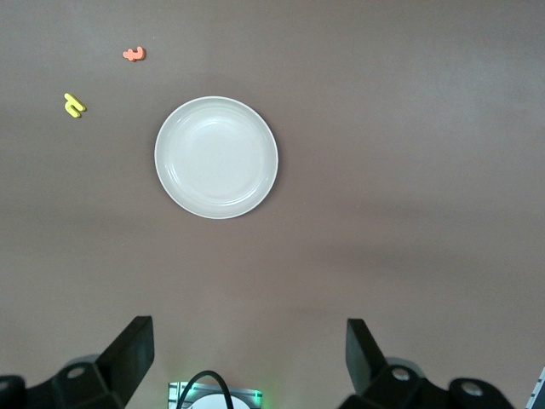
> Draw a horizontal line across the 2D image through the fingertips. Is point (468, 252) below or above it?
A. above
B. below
A.
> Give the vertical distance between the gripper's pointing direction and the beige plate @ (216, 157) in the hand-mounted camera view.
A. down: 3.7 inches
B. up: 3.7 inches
B.
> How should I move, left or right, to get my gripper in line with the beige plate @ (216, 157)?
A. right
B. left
B.
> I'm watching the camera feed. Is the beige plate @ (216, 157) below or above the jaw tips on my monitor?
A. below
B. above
B.
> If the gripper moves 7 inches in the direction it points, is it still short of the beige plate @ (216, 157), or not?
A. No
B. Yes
B.
